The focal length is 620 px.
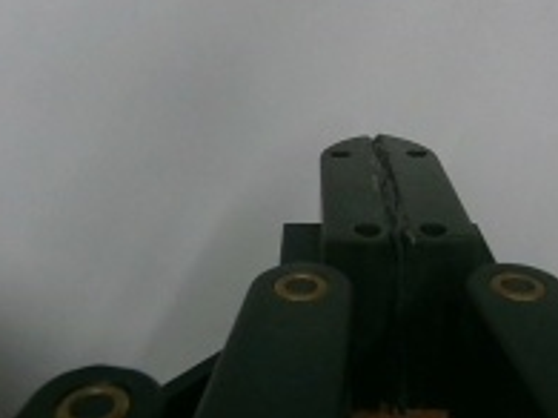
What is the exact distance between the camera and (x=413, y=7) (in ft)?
0.477

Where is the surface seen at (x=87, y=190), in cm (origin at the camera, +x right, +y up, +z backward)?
(-4.2, 0.4, -14.2)

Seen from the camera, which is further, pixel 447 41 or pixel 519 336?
pixel 447 41

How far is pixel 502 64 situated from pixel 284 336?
0.343ft

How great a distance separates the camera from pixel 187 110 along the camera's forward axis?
14.4 centimetres

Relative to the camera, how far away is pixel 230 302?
138 mm

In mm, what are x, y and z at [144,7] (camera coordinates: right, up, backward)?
(-31, 47, -148)

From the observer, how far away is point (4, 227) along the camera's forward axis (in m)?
0.142

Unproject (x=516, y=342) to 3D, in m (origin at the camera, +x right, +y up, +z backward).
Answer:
(0.025, -0.014, -0.064)

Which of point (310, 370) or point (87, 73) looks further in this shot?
point (87, 73)

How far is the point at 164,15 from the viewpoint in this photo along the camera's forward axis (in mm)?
147

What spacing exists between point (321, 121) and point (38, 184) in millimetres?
65

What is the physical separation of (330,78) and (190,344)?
2.67 inches

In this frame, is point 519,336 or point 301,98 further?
point 301,98

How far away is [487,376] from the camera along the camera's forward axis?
2.72 inches

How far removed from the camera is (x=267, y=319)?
0.225 ft

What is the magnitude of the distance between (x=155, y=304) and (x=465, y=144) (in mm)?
78

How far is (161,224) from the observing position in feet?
0.462

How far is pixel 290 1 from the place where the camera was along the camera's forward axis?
0.147 m

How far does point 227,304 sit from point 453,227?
0.224 ft
